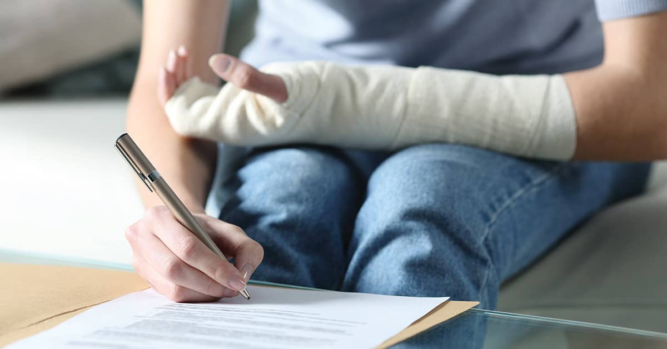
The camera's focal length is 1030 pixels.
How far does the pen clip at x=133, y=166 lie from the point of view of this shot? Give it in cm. 64.1 cm
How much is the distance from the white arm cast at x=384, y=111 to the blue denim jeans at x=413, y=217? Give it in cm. 11.6 cm
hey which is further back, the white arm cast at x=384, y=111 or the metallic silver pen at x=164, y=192 the white arm cast
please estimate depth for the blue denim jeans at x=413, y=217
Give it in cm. 72.1 cm
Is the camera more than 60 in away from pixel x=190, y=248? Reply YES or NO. NO
